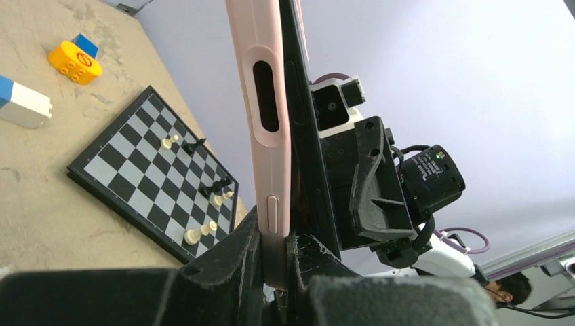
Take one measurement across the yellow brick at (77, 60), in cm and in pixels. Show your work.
Real size ≈ 4.8 cm
Edge pixels: (65, 76), (84, 52)
Apparent size = √((84 - 65)² + (76 - 52)²) = 31 px
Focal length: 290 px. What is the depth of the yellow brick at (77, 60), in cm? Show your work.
Depth = focal length × real size / apparent size = 290 × 4.8 / 31 = 44.9 cm
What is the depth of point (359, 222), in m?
0.16
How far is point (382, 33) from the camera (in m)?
0.70
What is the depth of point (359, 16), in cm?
70.4
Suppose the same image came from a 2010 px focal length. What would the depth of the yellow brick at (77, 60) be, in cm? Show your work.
Depth = focal length × real size / apparent size = 2010 × 4.8 / 31 = 311.2 cm
